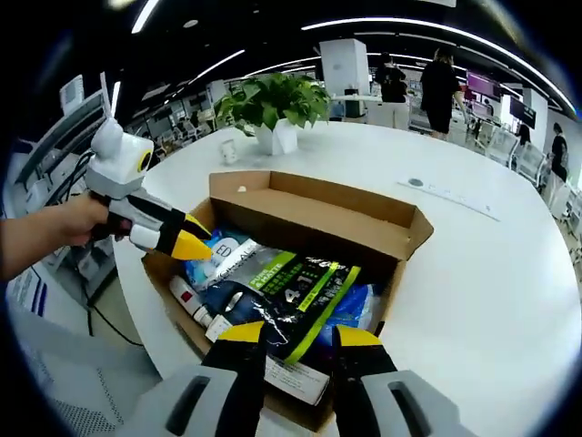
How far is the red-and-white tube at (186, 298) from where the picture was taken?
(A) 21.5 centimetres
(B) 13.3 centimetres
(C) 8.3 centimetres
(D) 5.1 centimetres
A
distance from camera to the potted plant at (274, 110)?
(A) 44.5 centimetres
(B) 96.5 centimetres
A
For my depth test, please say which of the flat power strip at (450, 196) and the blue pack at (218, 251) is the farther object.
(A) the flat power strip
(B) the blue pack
A
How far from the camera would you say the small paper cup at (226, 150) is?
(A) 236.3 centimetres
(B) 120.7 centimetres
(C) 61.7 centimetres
C
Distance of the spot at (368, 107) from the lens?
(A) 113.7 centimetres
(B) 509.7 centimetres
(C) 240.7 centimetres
C
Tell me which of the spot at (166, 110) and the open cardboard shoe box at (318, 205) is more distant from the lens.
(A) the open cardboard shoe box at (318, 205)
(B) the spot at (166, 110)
B
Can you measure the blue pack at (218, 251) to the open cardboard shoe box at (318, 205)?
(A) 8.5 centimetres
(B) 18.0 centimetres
B
